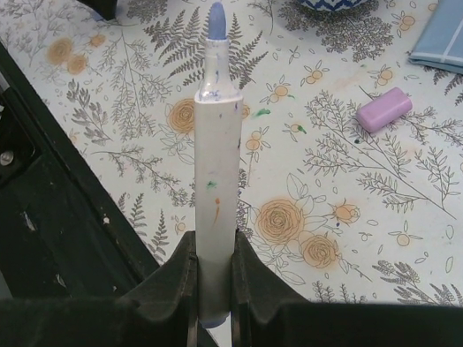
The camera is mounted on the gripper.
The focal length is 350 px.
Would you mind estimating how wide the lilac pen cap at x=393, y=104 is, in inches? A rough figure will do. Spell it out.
one inch
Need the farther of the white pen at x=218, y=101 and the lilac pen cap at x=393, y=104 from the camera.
the lilac pen cap
